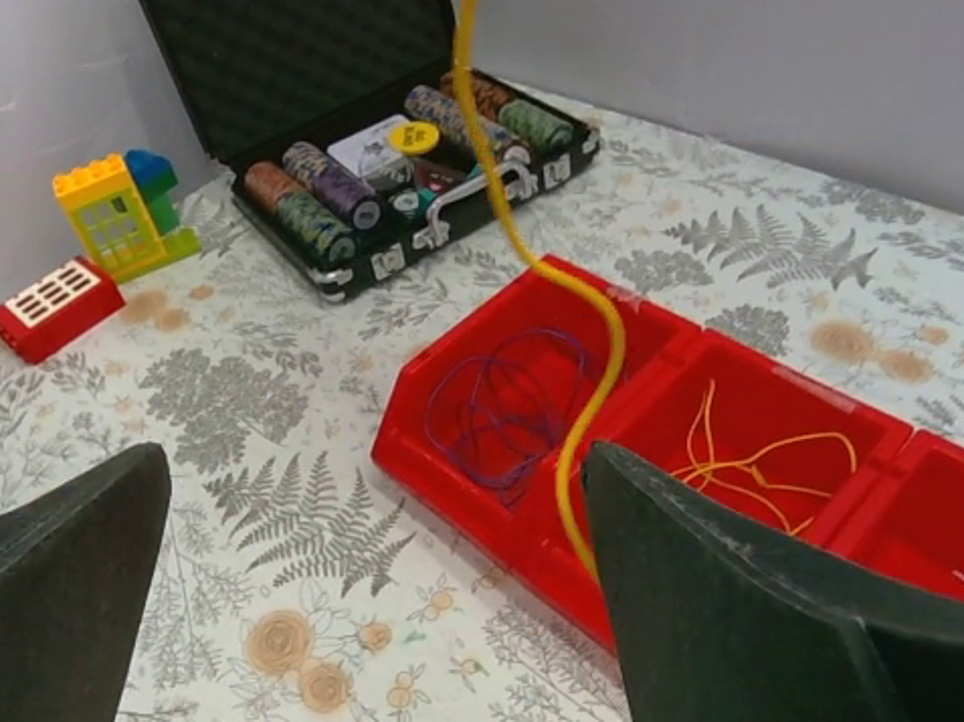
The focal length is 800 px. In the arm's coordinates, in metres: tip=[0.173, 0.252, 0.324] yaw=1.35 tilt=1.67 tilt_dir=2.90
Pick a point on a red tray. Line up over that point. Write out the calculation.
Red tray: pixel (942, 522)
Where the gripper would land: below the picture
Error right in the picture ≈ 0.244 m
Error up in the picture ≈ 0.140 m
Picture right, in the arm's axes = (cos(yaw), sin(yaw)) = (cos(1.35), sin(1.35)) = (0.219, 0.976)
Picture up, in the arm's axes = (-sin(yaw), cos(yaw)) = (-0.976, 0.219)
Move = error right × picture right + error up × picture up = 0.244 × (0.219, 0.976) + 0.140 × (-0.976, 0.219) = (-0.083, 0.269) m
Target = tip + move = (0.173, 0.252) + (-0.083, 0.269) = (0.090, 0.521) m
Distance to move = √((-0.083)² + 0.269²) = 0.282 m
Lined up to begin with (within 0.02 m)? 0.282 ≥ 0.02, so no
